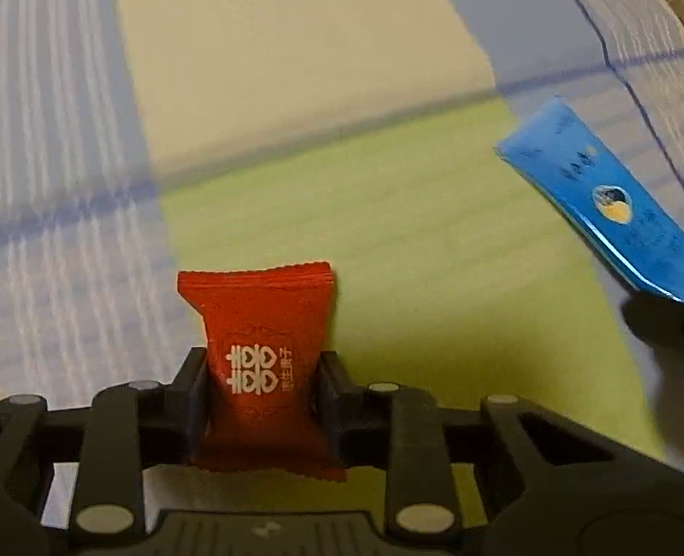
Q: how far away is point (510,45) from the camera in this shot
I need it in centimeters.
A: Its depth is about 22.6 centimeters.
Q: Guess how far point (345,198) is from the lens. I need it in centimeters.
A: 19.2 centimeters or so.
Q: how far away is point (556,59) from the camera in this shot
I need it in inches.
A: Maybe 9.0 inches.
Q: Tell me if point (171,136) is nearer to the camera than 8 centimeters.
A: No.
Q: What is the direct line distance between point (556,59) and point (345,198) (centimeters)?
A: It's about 12.9 centimeters.
